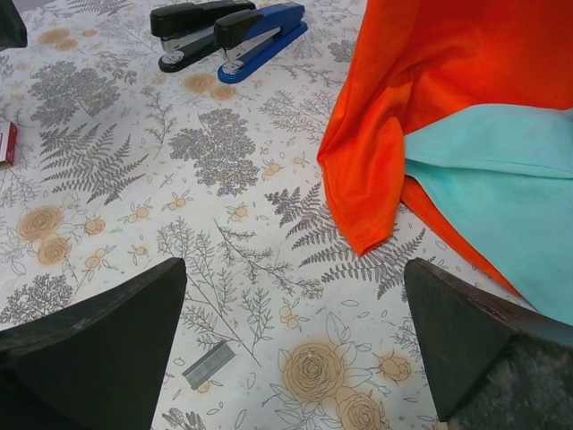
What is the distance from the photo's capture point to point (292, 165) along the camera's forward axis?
15.08 inches

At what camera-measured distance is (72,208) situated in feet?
1.234

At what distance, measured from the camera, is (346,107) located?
1.092 feet

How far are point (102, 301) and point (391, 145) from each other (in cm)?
29.0

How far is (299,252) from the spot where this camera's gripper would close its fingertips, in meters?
0.175

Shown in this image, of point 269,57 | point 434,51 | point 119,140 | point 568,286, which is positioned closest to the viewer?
point 568,286

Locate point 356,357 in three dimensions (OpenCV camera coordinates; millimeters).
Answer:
(49, 100, 268)

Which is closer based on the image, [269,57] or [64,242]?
[64,242]

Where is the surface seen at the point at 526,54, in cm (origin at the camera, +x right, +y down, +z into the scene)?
(21.5, -14.4, 33.9)

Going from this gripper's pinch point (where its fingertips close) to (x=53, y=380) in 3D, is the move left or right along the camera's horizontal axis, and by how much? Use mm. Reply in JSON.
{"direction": "left", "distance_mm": 46}

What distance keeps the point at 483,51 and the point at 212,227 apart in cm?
29.9

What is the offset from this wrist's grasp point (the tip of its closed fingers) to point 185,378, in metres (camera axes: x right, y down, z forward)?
(-0.073, 0.094, 0.121)

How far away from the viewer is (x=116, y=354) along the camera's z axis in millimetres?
95

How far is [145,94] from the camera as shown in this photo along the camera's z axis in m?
0.473

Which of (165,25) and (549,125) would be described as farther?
(165,25)

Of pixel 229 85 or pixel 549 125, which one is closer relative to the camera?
pixel 549 125

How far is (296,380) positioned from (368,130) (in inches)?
8.25

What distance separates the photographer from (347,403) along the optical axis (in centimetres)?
25.2

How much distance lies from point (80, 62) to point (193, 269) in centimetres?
38.4

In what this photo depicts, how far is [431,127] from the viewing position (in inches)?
13.26

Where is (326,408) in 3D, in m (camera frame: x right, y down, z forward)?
(0.026, 0.127, 0.251)

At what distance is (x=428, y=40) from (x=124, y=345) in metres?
0.356

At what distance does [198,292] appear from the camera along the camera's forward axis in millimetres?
311

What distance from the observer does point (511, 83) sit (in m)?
0.344

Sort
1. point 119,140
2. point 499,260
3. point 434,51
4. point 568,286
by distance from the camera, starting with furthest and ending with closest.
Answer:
point 119,140
point 434,51
point 499,260
point 568,286

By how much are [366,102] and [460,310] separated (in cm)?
26.7

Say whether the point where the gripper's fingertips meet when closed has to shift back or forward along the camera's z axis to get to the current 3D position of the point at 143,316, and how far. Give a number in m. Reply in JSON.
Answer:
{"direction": "back", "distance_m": 0.039}
